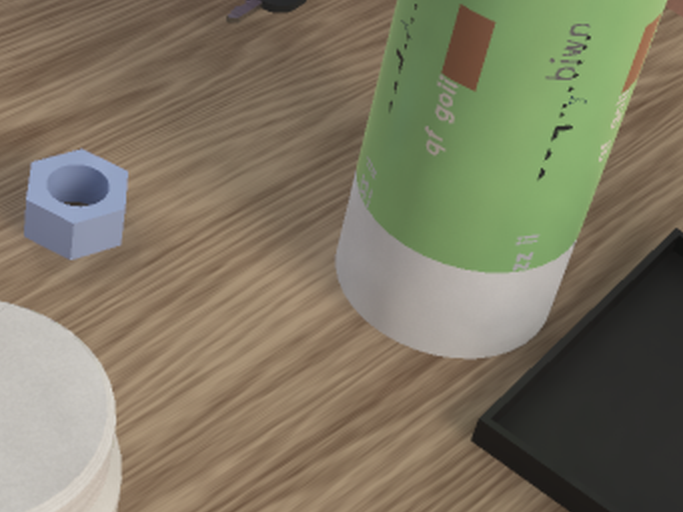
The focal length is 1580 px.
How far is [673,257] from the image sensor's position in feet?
1.875

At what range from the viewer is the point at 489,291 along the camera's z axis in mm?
500

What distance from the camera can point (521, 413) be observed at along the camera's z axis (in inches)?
19.86

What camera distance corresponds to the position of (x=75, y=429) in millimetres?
327

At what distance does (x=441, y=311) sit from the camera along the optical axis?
1.661ft
